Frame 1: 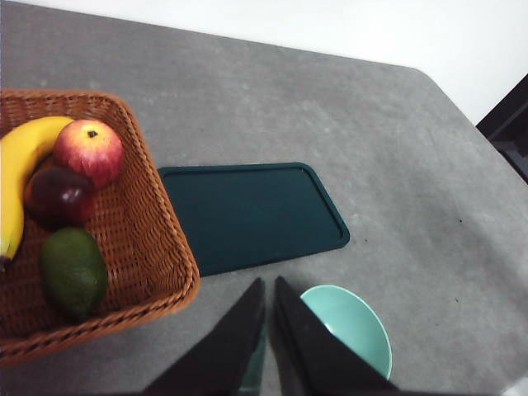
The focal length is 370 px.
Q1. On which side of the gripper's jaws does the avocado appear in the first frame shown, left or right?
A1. left

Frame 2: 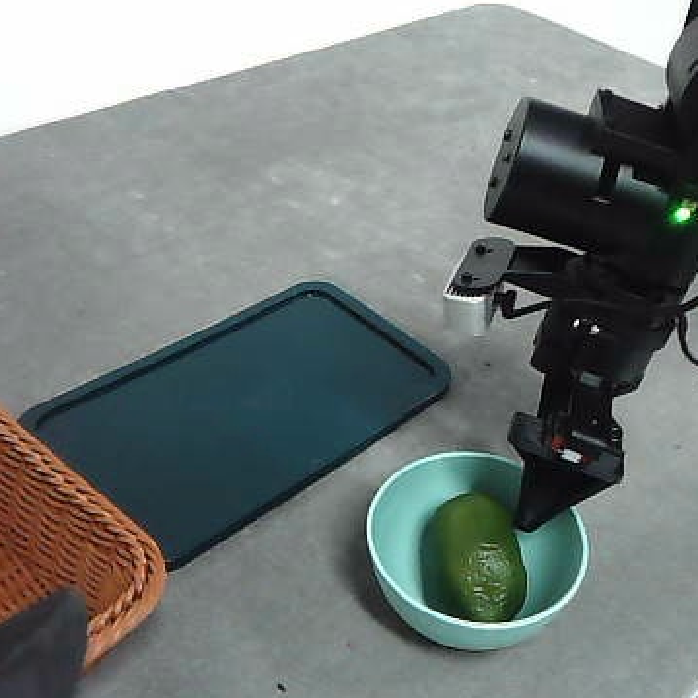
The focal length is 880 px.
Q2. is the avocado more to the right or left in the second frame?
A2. right

